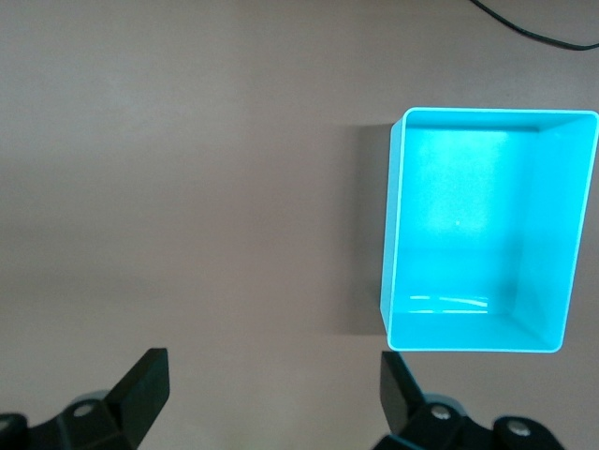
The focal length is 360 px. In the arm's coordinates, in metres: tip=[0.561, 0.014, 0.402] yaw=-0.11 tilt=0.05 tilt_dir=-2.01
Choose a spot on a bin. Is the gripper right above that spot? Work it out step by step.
Bin: pixel (388, 235)
Going straight down, the gripper lands at: (296, 221)
Error right in the image ~ 0.134 m
Error up in the image ~ -0.015 m
Image right, in the arm's axes = (cos(yaw), sin(yaw)) = (cos(-0.11), sin(-0.11)) = (0.994, -0.110)
Image up, in the arm's axes = (-sin(yaw), cos(yaw)) = (0.110, 0.994)
Move = error right * image right + error up * image up = 0.134 * (0.994, -0.110) + (-0.015) * (0.110, 0.994) = (0.132, -0.030) m
New position = tip + move = (0.561, 0.014) + (0.132, -0.030) = (0.693, -0.016) m
Length of the move = sqrt(0.132**2 + (-0.030)**2) = 0.135 m
Lined up (within 0.02 m)? 0.135 >= 0.02, so no
